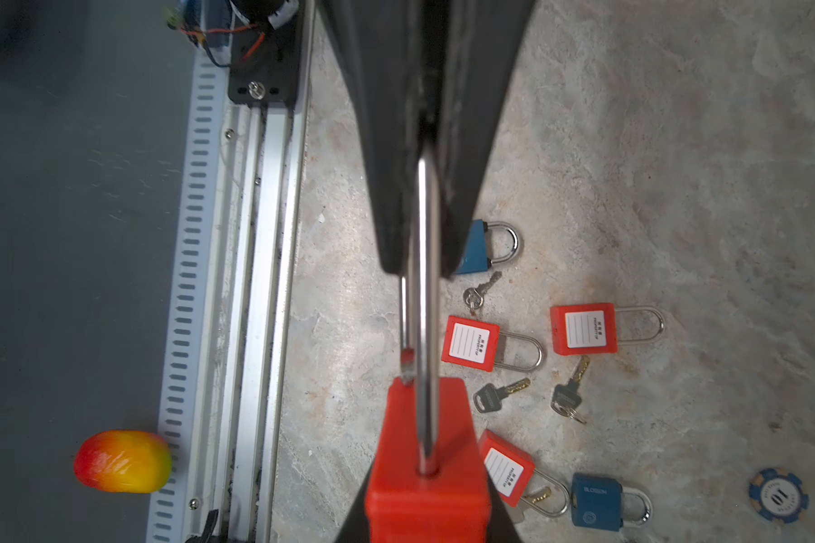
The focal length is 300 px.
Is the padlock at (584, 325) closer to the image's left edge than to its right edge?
No.
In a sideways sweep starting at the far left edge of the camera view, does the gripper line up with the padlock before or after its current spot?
After.
